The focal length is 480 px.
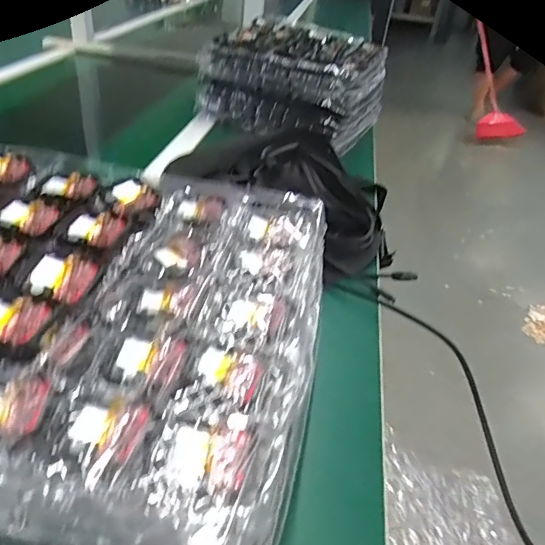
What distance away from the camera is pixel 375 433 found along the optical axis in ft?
1.23

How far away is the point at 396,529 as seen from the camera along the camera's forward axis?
0.98m

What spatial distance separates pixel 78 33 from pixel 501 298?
161.0 cm

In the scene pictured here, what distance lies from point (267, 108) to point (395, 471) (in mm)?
835

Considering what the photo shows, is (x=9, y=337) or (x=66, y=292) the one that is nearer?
(x=9, y=337)

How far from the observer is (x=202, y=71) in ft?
2.85

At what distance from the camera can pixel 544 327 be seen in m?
1.53

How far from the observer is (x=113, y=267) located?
307 millimetres

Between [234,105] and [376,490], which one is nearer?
[376,490]

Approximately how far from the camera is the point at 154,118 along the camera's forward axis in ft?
4.51

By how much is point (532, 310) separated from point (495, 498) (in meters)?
0.82

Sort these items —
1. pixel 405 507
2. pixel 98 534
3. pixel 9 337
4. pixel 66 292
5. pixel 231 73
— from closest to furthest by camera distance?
pixel 98 534, pixel 9 337, pixel 66 292, pixel 231 73, pixel 405 507

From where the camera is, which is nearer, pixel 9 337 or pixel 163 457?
pixel 163 457

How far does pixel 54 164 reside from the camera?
393mm

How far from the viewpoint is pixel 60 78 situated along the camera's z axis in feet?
4.38

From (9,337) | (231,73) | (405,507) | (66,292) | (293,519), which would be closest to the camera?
(9,337)

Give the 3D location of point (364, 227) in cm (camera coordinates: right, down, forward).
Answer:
(11.1, -5.4, 57.5)

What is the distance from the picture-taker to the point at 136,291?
301 millimetres

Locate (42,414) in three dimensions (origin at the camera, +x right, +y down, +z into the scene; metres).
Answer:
(-0.108, 0.067, 0.223)

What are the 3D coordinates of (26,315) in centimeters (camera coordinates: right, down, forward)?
(-13.2, 2.3, 25.5)

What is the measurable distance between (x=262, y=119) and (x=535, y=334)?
1.19 metres

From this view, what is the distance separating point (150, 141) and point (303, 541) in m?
1.31

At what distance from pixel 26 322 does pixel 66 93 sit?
4.344 ft
